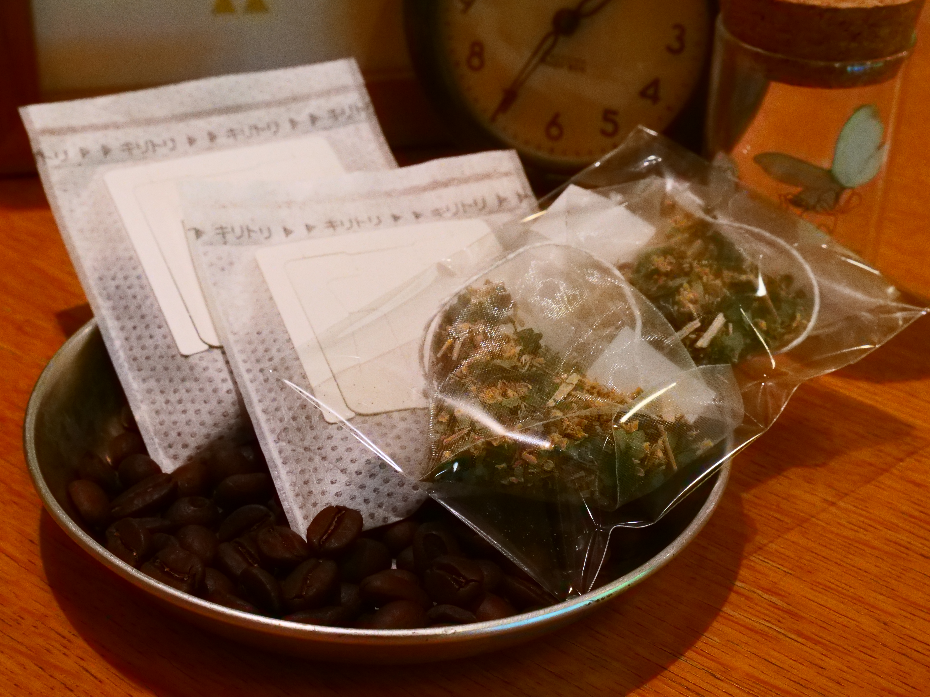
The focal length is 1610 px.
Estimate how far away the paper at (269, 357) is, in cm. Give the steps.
Opposite edges: (367, 171), (367, 526)
Physical span: about 6.9 cm
Apparent span = 526 - 171 = 355 px
Depth = focal length * physical span / apparent span = 1610 * 6.9 / 355 = 31.3 cm
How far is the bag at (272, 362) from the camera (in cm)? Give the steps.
Opposite edges: (367, 170), (367, 528)
Physical span: about 6.9 cm
Apparent span = 528 - 170 = 358 px
Depth = focal length * physical span / apparent span = 1610 * 6.9 / 358 = 31.0 cm
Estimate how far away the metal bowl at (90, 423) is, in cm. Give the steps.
Opposite edges: (30, 391), (688, 542)
Physical span: about 12.6 cm
Apparent span = sqrt((688 - 30)^2 + (542 - 391)^2) = 675 px
Depth = focal length * physical span / apparent span = 1610 * 12.6 / 675 = 30.1 cm
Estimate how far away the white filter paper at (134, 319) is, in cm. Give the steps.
Opposite edges: (34, 104), (176, 466)
Physical span: about 7.8 cm
Apparent span = sqrt((176 - 34)^2 + (466 - 104)^2) = 389 px
Depth = focal length * physical span / apparent span = 1610 * 7.8 / 389 = 32.3 cm
